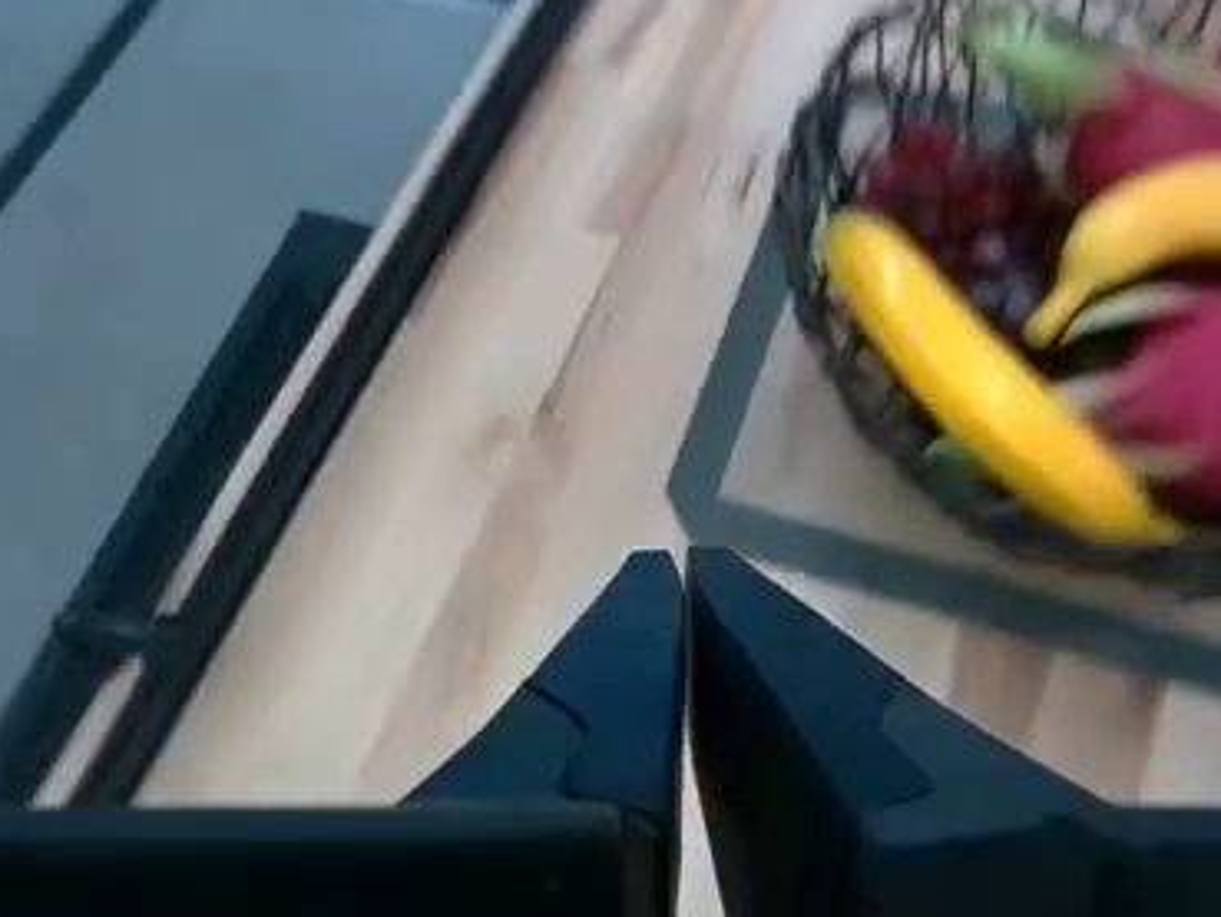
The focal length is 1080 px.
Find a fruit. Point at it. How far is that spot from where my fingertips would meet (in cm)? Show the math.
Where the fingertips would meet: at (675, 599), depth ≈ 11.0 cm
Fruit: at (1024, 435), depth ≈ 39.5 cm
Forward = object depth − fingertip depth = 39.5 − 11.0 = 28.5 cm
Right of the fingertips ≈ 15.6 cm
Down from the fingertips ≈ -1.0 cm
Distance = √(forward² + right² + down²) = √(28.5² + 15.6² + (-1.0)²) = 32.5 cm
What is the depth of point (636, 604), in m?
0.091
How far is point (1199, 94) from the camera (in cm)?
43.7
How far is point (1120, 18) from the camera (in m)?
0.601
